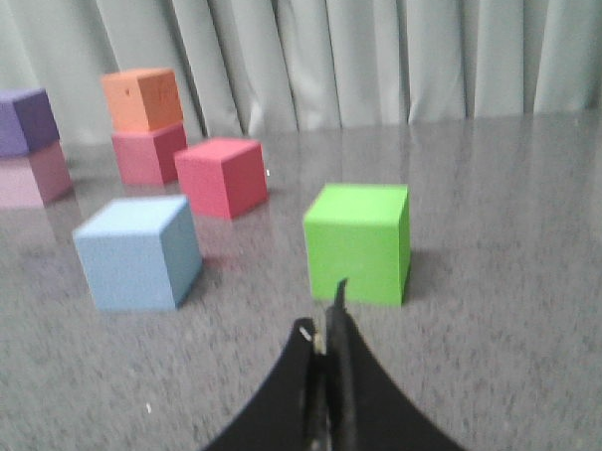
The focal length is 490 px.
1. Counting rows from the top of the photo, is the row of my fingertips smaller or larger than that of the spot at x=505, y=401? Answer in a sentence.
The row number is smaller for the fingertips.
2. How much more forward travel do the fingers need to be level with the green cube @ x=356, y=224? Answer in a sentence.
The along-axis distance from the fingertips to the green cube @ x=356, y=224 works out to 18.7 centimetres.
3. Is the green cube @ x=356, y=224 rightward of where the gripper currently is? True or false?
true
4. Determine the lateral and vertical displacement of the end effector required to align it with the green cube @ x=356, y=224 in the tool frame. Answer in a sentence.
The alignment correction needed for the green cube @ x=356, y=224 in the end effector's frame is 2.1 centimetres to the right and 3.8 centimetres down.
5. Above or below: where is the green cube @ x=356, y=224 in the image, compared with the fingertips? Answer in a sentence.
In the image, the green cube @ x=356, y=224 is above the fingertips.
